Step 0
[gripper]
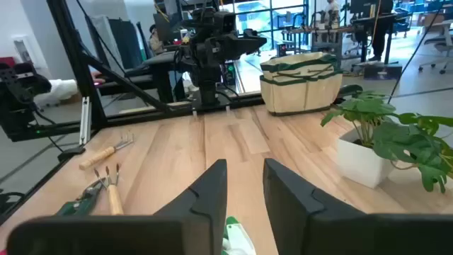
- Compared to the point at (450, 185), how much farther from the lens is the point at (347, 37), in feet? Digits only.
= 13.2
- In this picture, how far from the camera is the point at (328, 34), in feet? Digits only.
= 14.4
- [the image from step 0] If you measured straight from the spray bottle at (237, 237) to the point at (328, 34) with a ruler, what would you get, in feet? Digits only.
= 16.3
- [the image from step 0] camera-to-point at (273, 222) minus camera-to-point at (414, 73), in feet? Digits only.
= -12.3
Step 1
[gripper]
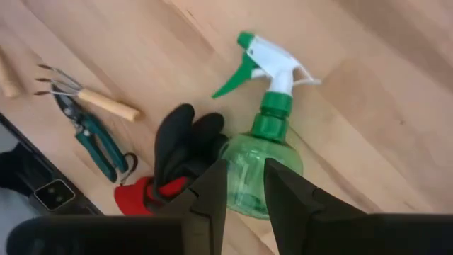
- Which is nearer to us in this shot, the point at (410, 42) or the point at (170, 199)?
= point at (410, 42)
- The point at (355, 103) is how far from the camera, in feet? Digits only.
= 0.8
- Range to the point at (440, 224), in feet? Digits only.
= 0.1
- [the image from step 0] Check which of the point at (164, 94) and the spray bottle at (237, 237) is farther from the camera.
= point at (164, 94)
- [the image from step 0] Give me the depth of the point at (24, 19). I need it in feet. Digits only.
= 11.4
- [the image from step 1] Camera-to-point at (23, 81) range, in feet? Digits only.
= 1.2
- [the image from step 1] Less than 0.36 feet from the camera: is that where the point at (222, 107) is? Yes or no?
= no
